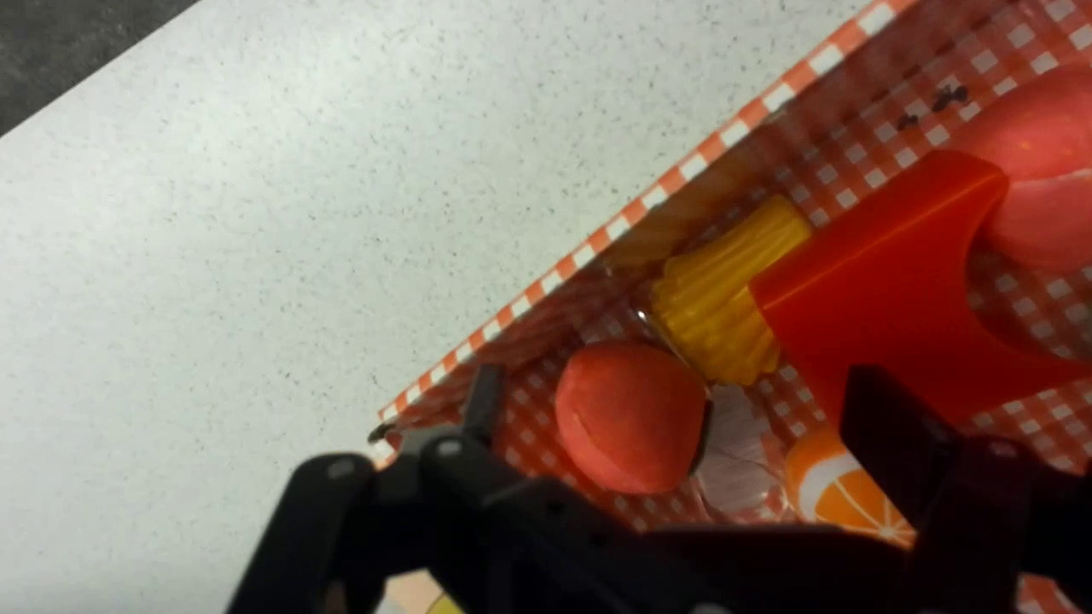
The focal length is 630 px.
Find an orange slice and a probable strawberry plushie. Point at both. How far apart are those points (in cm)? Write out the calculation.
Orange slice: pixel (840, 491), depth ≈ 20.3 cm
Probable strawberry plushie: pixel (632, 419), depth ≈ 19.1 cm
Difference in the image plane ≈ 7.4 cm
Depth difference = 20.3 - 19.1 = 1.2 cm
Distance = sqrt(difference in the image plane^2 + depth difference^2) = sqrt(7.4^2 + 1.2^2) = 7.5 cm
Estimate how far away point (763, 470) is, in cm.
24.1
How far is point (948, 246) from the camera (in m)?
0.164
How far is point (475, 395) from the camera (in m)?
0.138
